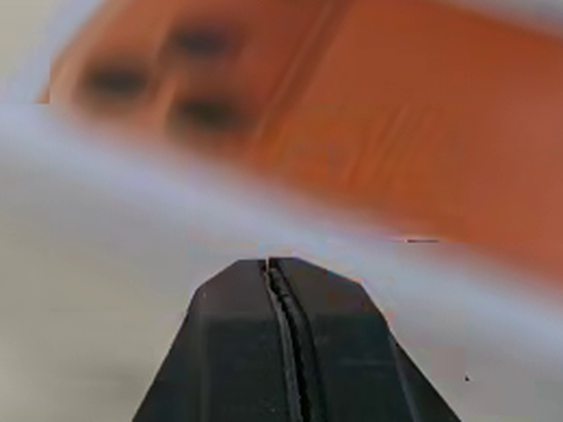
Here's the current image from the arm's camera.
Relative to the spot at pixel (347, 364), how far back does the spot at pixel (312, 66) sit? Tell me briefly.
=> Depth difference is 0.109 m.
Relative to the spot at pixel (293, 293), how far back does the spot at pixel (85, 85) sit? Tell me briefly.
=> Depth difference is 0.084 m.
Relative to the spot at pixel (193, 340), how far back does the spot at pixel (150, 96) sit? Tell me briefly.
=> Depth difference is 0.092 m.
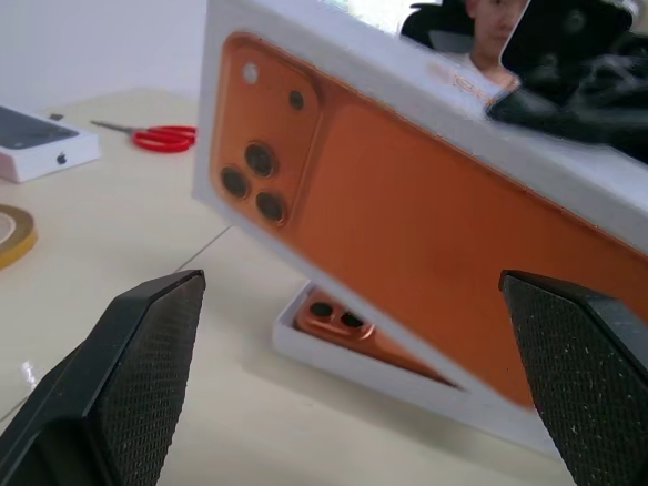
Relative to the spot at pixel (101, 358), how far back does the spot at pixel (520, 351) sit? Tell me briefly.
=> Depth difference is 0.034 m.
Relative to the spot at pixel (289, 458), how far back does the boxed phone located at (334, 319) sit? Tell me briefly.
=> Depth difference is 0.055 m.
Relative to the spot at pixel (527, 206), how far back does the spot at pixel (333, 407) sit? Tell me briefly.
=> Depth difference is 0.097 m.
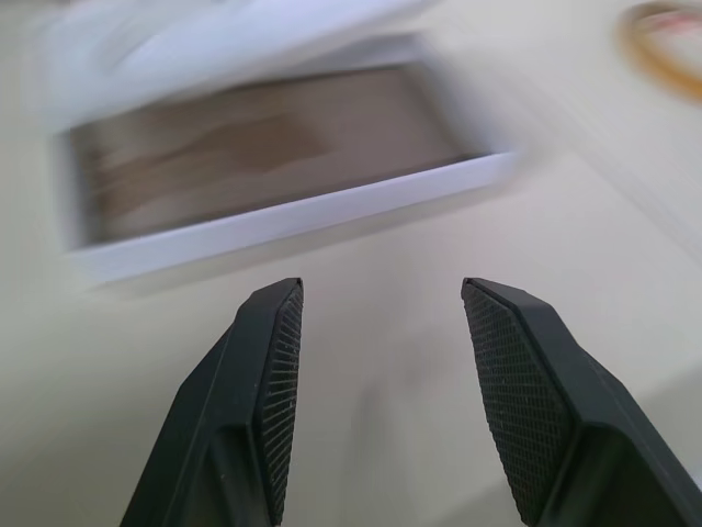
Relative to the spot at pixel (523, 380), how far back does the spot at pixel (479, 169) sit? Tell me briefly.
=> Depth difference is 0.139 m.
Relative to the spot at pixel (263, 399), how far back does the spot at pixel (388, 406) sit? Tell me briefly.
=> Depth difference is 0.049 m.
Relative to the spot at pixel (285, 233), how far back does the spot at pixel (441, 97) sit? Tell me briefly.
=> Depth difference is 0.065 m.
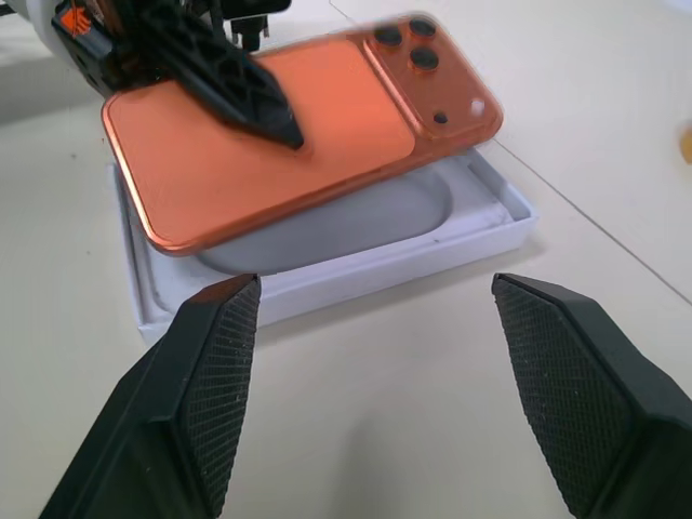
Relative to the spot at pixel (143, 400), how far back does the phone located at (324, 120) sit? Tell me briefly.
=> Depth difference is 0.123 m.
Relative to the spot at pixel (201, 183), how far back does the spot at pixel (433, 189) sit? Tell me briefly.
=> Depth difference is 0.074 m.
Relative to the spot at pixel (537, 325), how far back does the spot at pixel (149, 220) sit? Tell me briefly.
=> Depth difference is 0.073 m.
